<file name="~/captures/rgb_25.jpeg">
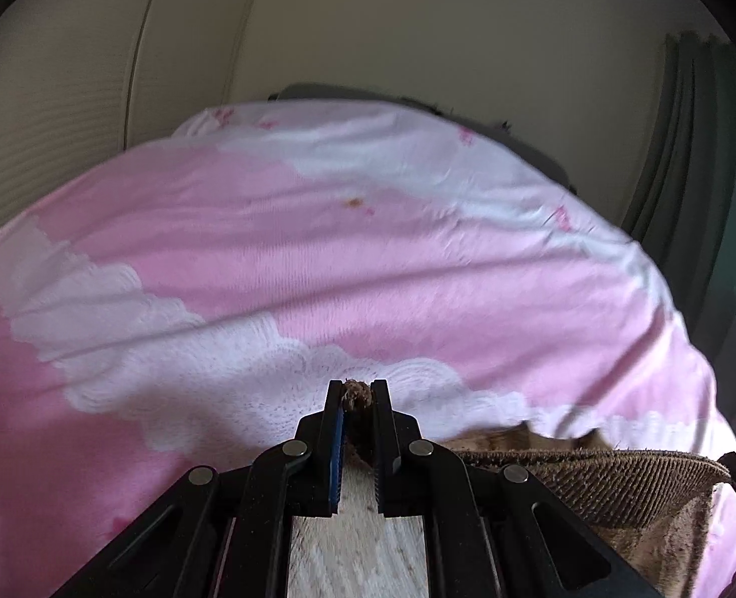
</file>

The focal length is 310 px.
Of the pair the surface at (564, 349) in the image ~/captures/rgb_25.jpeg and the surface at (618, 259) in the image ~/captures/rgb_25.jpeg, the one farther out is the surface at (618, 259) in the image ~/captures/rgb_25.jpeg.
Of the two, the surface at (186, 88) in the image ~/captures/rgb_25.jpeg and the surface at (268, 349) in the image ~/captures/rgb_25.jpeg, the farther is the surface at (186, 88) in the image ~/captures/rgb_25.jpeg.
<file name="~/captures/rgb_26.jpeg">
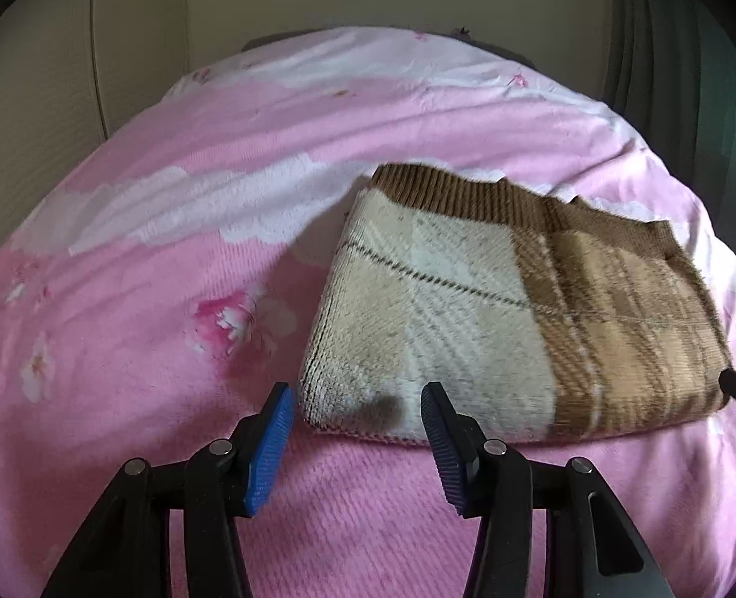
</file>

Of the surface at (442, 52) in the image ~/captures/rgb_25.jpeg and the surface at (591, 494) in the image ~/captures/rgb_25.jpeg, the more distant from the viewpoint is the surface at (442, 52) in the image ~/captures/rgb_25.jpeg.
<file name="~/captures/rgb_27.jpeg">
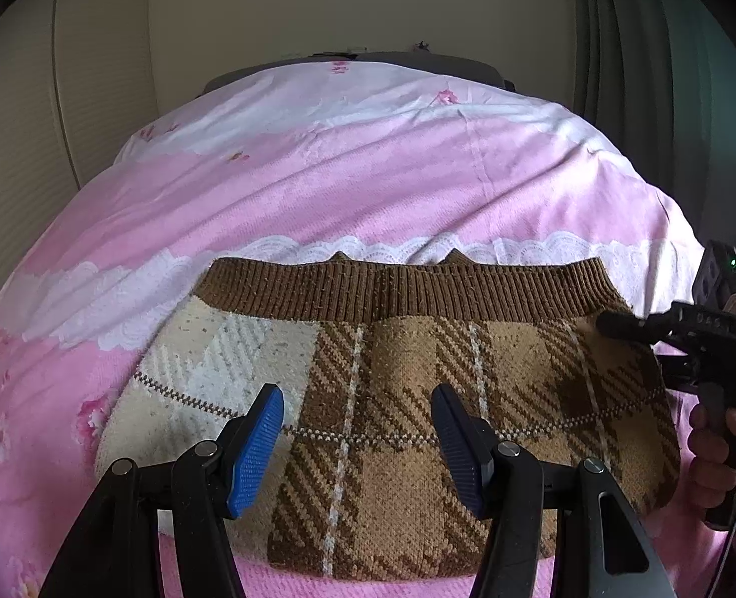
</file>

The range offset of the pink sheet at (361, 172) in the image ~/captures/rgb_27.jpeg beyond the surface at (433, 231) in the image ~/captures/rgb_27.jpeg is 0.06 metres.
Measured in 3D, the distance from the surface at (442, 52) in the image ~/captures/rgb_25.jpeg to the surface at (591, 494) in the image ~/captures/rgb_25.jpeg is 2.12 metres.
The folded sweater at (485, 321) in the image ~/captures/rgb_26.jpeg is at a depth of 0.17 metres.
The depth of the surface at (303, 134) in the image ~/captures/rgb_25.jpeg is 0.47 metres.
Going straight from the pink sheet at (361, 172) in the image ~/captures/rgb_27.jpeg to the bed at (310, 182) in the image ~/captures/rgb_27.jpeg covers 0.06 metres.
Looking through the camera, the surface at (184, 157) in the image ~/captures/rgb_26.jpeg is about 0.31 metres away.
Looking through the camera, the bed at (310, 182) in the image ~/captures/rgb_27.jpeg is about 0.34 metres away.
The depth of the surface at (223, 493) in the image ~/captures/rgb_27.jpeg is 0.06 metres.
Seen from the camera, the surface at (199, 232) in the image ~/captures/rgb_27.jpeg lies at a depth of 0.30 metres.
